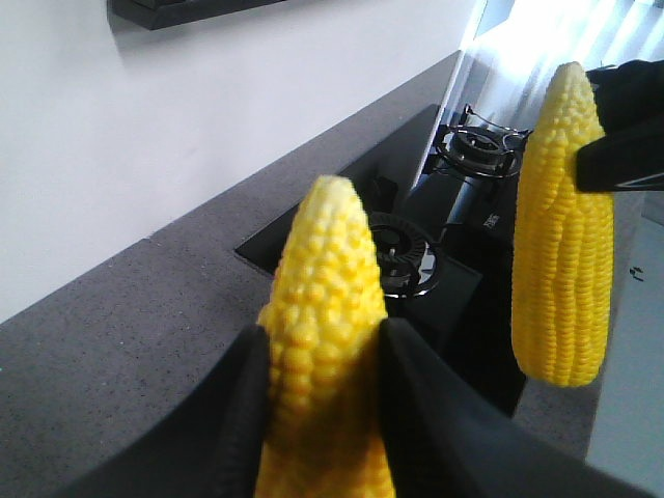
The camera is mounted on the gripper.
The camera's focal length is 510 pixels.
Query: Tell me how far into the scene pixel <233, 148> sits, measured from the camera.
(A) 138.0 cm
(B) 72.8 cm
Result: B
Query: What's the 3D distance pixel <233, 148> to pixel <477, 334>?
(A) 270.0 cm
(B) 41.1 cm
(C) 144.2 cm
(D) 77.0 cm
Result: B
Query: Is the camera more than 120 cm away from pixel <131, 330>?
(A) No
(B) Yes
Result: A
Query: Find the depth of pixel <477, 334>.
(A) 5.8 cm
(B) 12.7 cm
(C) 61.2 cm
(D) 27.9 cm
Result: C
